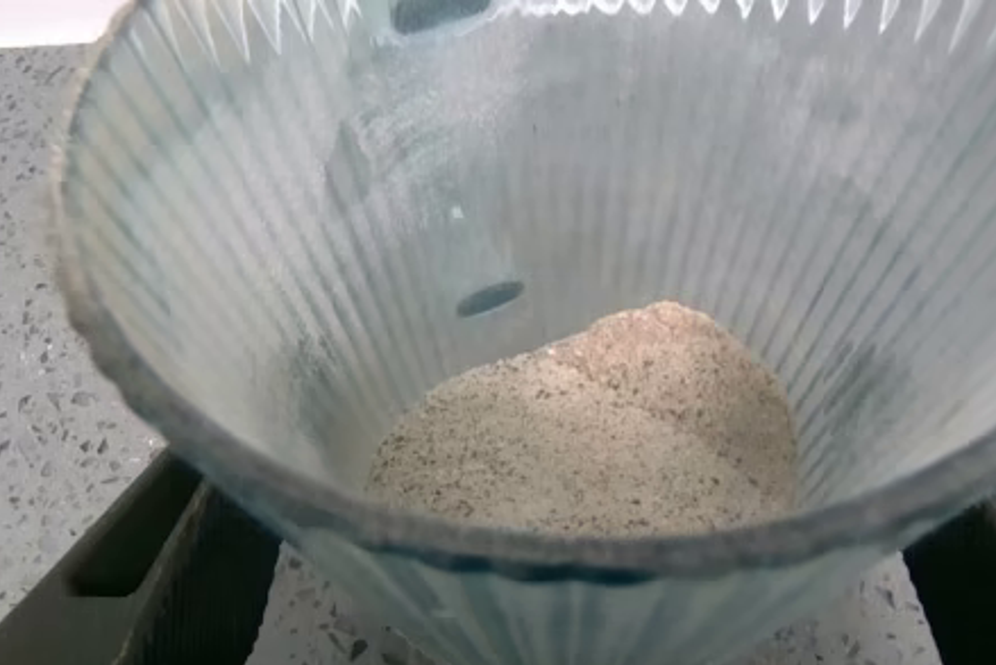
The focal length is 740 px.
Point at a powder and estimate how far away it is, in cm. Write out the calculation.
Position in the image: (615, 434)
Endpoints: (402, 418), (788, 418)
Size in pixels = 788 − 402 = 386 px
Actual size ≈ 8.1 cm
Distance from the camera = focal length × actual size / size in pixels = 740 × 8.1 / 386 = 15.5 cm
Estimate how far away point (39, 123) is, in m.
0.232
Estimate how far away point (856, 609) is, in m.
0.140
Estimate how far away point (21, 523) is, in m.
0.159
